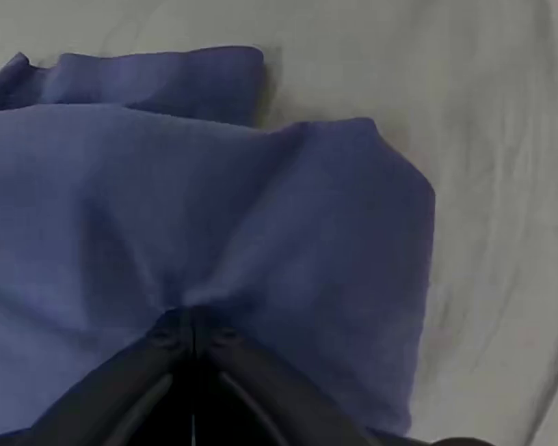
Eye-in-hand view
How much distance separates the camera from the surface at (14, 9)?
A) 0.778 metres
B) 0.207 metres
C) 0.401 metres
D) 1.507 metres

B)

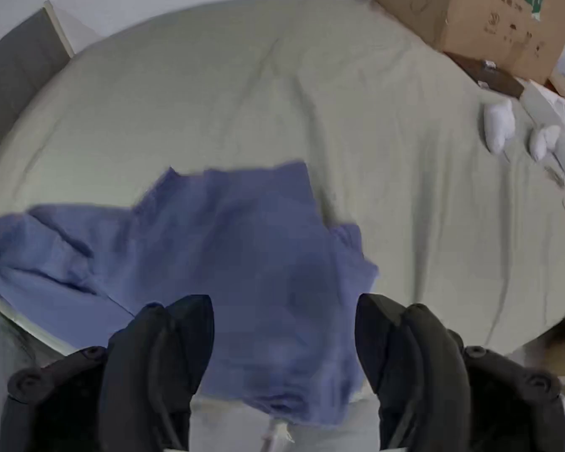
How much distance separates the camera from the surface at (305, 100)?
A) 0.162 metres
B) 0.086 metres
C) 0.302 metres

C)

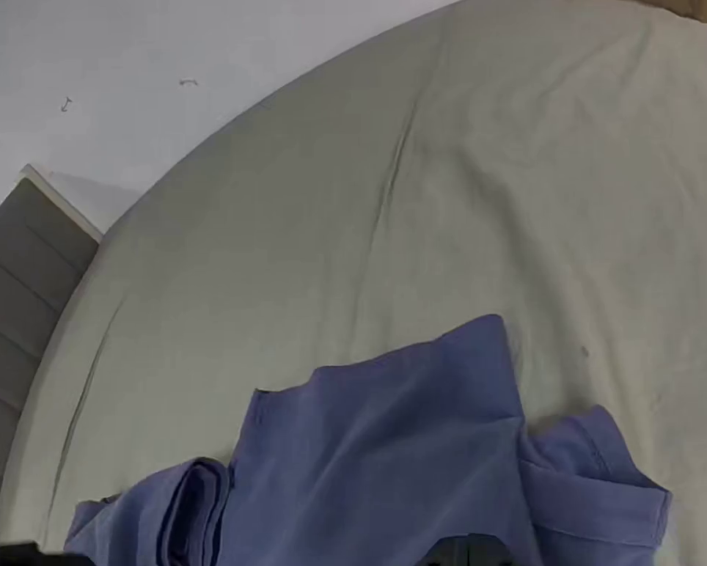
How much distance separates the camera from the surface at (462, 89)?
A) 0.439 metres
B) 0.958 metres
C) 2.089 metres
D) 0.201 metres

A)

